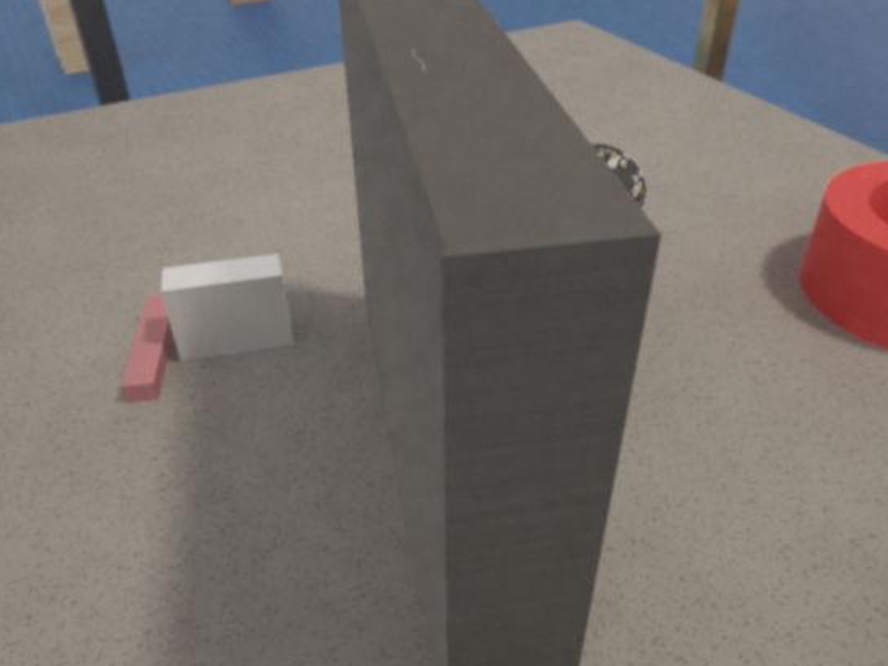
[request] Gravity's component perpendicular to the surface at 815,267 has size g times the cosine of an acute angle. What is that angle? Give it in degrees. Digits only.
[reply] 90
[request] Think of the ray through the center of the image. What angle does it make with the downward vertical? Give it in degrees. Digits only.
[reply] 53
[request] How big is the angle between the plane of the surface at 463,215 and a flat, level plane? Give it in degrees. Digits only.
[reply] 0
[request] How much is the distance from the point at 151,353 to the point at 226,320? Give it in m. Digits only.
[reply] 0.037
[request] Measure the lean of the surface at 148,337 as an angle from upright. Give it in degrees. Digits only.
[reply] 90
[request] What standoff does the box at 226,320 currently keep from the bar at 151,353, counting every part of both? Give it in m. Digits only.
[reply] 0.005
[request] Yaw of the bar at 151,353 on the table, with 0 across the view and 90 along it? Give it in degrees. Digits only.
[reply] 83
